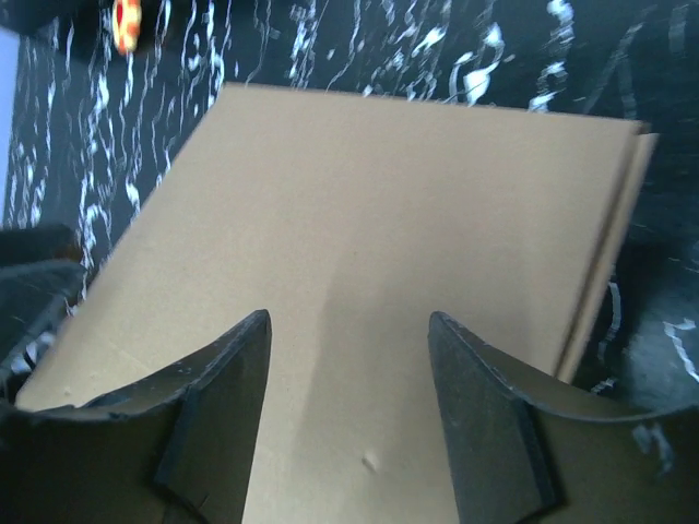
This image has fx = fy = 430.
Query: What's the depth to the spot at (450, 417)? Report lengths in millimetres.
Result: It's about 121mm away.
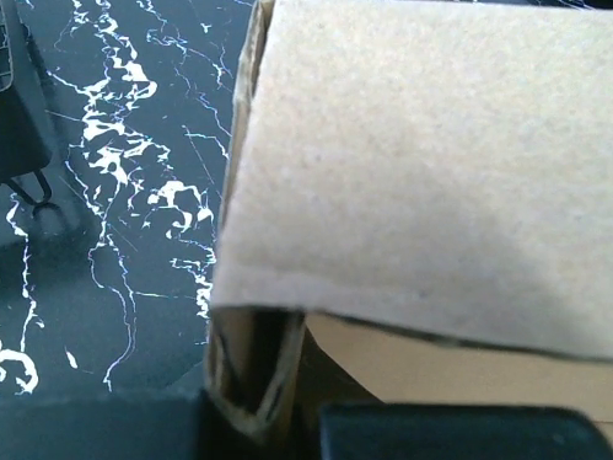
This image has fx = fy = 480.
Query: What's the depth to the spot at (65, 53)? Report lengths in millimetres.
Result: It's about 383mm away.
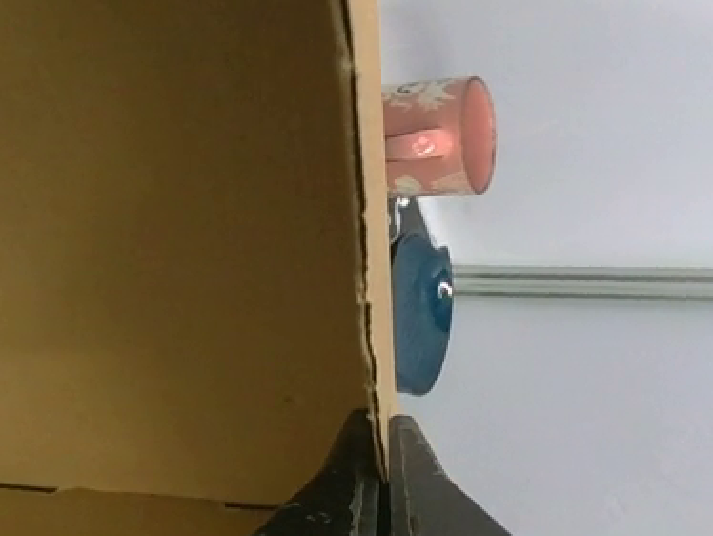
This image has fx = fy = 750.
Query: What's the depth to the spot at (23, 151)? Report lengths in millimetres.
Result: It's about 156mm away.
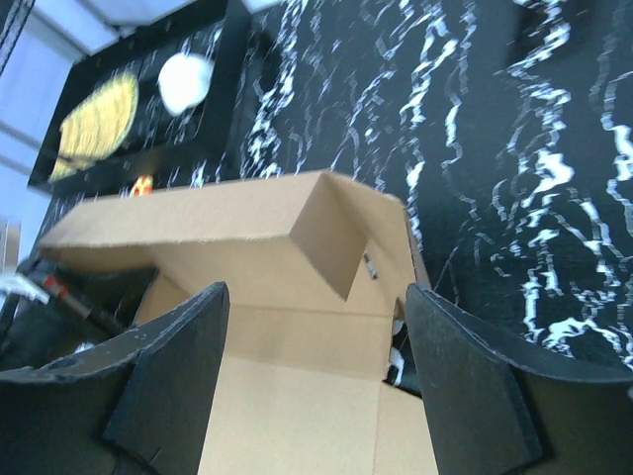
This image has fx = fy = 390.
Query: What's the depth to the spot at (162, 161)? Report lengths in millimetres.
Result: It's about 534mm away.
